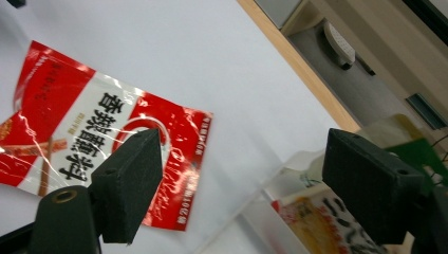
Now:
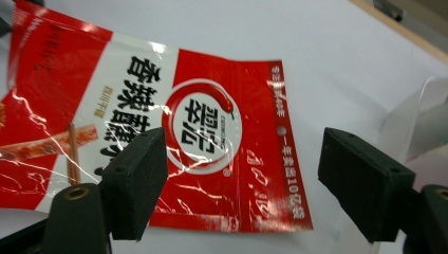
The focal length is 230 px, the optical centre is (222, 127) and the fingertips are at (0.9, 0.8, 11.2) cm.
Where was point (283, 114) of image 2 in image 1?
[200, 153]
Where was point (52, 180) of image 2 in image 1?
[31, 170]
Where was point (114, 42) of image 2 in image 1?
[95, 79]
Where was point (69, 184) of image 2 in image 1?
[41, 175]
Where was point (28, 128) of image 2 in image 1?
[23, 137]
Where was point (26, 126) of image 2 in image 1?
[23, 135]
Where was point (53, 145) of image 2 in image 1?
[36, 149]
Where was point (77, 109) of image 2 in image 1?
[57, 127]
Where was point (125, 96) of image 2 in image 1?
[92, 121]
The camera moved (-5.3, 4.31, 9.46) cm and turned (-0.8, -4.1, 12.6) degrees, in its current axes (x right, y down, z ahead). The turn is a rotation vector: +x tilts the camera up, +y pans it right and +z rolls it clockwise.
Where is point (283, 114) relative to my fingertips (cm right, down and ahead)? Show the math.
Same point in image 1: (200, 153)
Lens distortion: small
Corrected for the turn = (200, 153) rotated by (0.8, 4.1, -12.6) degrees = (222, 152)
Disparity in x = 222 − 283 = -61 px
Pixels from centre = 222 − 222 = 0 px
Depth = (focal length × move right − pixels from centre × move ahead) ÷ disparity = (230 × (-5.3) − 0 × 9.46) ÷ (-61) = (-1219 − 0) ÷ (-61) = -1219 ÷ (-61) = 20.0 cm
Right of the camera = (x − centre x) × depth ÷ focal length = (283 − 222) × 20.0 ÷ 230 = 5.3 cm
Down from the camera = (y − centre y) × depth ÷ focal length = (114 − 127) × 20.0 ÷ 230 = -1.1 cm
From the fingertips = (right, down, depth) − fingertips = (5.3, -1.1, 20.0) − (0.9, 0.8, 11.2) = (4.4, -1.9, 8.8) cm
Between the fingers? no
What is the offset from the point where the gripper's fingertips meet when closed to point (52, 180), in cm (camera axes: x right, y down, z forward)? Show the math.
Same point in image 1: (31, 170)
Lens distortion: small, but there's too little parallax to triangulate reliably
Estimated depth ≈ 12.6 cm
Right of the camera ≈ -9.5 cm
Down from the camera ≈ 2.9 cm
From the fingertips = (right, down, depth) − fingertips = (-9.5, 2.9, 12.6) − (0.9, 0.8, 11.2) = (-10.4, 2.1, 1.4) cm
Between the fingers? no
